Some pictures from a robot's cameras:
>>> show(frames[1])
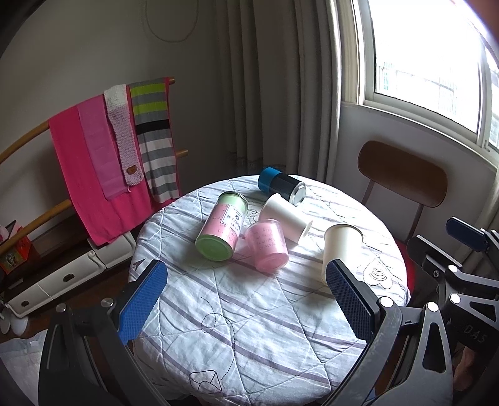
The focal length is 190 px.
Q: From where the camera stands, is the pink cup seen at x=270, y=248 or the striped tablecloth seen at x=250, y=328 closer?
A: striped tablecloth
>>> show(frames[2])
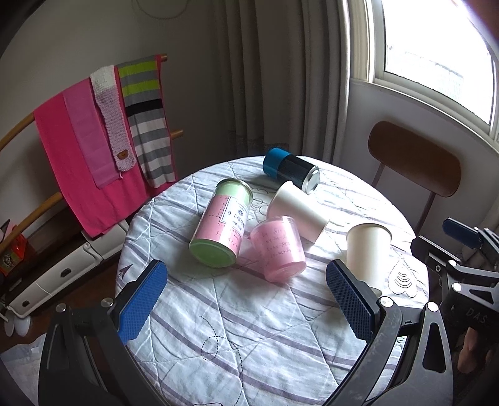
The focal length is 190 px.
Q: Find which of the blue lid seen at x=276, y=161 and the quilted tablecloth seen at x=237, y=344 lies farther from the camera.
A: blue lid
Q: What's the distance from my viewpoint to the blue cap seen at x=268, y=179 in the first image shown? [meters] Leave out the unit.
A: 0.47
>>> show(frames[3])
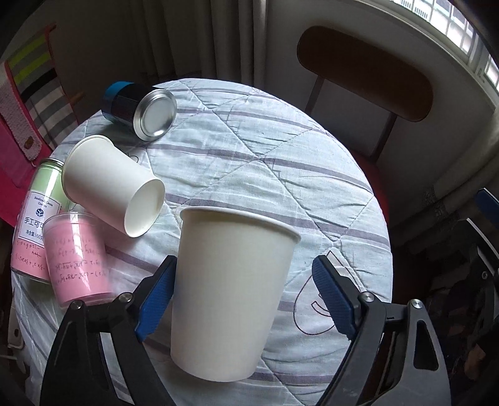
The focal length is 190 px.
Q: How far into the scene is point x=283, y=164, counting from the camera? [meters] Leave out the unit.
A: 0.19
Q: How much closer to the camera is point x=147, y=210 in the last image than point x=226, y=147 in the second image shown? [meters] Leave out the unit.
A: 1.38
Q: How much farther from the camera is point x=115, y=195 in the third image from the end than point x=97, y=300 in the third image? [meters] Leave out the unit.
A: 0.79
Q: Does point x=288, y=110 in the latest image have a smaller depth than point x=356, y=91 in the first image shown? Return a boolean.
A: true
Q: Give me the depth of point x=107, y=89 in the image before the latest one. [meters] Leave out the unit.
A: 0.61
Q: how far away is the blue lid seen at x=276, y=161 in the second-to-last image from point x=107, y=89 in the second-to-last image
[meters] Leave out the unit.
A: 0.88
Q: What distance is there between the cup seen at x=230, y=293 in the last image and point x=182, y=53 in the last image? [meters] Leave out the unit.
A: 1.01
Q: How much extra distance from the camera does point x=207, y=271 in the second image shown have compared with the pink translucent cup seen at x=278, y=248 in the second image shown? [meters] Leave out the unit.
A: 0.04
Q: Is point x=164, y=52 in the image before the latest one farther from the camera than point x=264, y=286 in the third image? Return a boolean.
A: true
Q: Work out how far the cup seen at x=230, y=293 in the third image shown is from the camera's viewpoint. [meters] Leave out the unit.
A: 0.08
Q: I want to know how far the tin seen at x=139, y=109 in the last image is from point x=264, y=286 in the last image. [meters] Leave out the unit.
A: 0.20
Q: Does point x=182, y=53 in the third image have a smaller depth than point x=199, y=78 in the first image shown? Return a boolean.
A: true
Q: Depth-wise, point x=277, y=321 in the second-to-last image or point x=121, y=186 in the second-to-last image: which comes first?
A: point x=277, y=321 in the second-to-last image
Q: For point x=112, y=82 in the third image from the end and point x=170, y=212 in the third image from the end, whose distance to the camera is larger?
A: point x=112, y=82 in the third image from the end
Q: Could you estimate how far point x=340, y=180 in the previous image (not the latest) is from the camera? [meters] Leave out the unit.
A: 0.41
